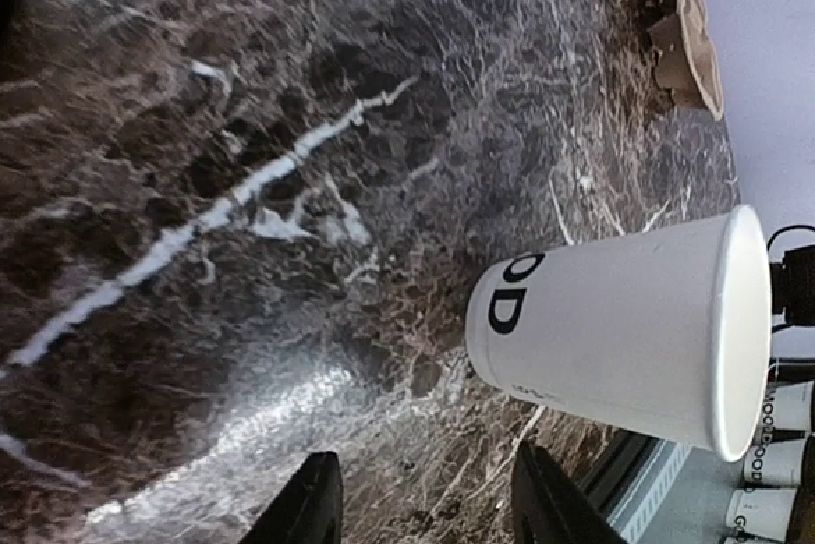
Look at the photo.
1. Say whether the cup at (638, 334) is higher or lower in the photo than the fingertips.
higher
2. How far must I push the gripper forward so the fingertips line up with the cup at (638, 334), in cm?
about 4.1 centimeters
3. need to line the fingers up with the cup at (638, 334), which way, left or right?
right
